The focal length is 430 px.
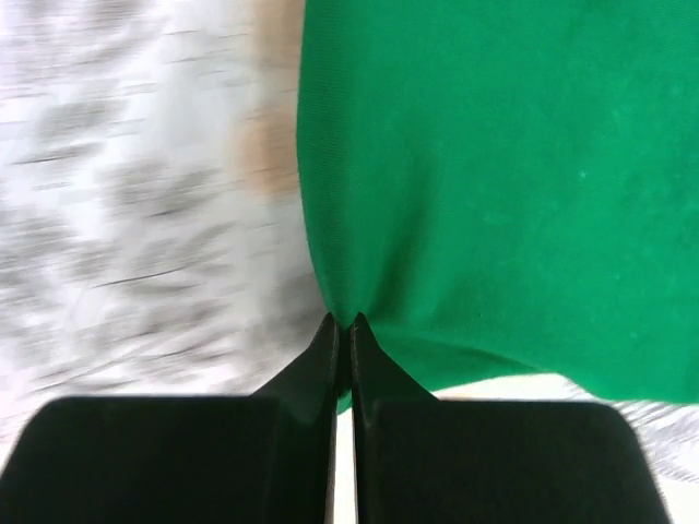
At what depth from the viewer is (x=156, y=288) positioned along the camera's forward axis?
156mm

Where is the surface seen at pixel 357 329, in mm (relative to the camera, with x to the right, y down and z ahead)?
(2, 18, 123)

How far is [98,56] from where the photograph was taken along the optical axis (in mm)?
131

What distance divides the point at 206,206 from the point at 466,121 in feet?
0.31

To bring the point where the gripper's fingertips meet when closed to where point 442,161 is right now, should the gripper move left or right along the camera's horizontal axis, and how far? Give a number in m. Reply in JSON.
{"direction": "right", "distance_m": 0.034}

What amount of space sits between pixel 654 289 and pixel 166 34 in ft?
0.67

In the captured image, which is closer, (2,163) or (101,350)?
(2,163)

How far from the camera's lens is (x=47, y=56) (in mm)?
130

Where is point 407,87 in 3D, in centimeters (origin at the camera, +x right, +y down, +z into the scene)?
(1.9, -6.0, 14.3)

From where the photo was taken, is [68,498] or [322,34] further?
[322,34]

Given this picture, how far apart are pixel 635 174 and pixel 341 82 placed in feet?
0.38

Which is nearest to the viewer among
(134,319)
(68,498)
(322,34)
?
(68,498)

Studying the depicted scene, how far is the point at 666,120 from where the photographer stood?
0.510ft

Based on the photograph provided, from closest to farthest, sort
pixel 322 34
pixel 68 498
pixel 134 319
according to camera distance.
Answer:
1. pixel 68 498
2. pixel 322 34
3. pixel 134 319

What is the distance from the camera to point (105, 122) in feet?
0.45

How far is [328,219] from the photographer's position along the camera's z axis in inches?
5.88

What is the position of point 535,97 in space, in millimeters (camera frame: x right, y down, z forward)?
(65, -59, 149)

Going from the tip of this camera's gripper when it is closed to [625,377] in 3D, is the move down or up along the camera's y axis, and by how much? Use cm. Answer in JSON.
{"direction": "down", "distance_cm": 3.0}

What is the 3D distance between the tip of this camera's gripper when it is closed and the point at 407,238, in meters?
0.04

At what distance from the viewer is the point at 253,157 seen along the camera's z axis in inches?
5.72

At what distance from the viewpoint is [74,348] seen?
159 millimetres

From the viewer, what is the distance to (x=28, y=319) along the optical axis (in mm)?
154

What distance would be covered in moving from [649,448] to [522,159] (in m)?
0.16

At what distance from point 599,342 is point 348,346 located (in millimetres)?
127

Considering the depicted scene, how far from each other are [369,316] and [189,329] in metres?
0.07

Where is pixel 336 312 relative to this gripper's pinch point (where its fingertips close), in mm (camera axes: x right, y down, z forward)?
(-3, -3, 5)

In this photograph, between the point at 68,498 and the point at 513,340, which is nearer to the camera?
the point at 68,498
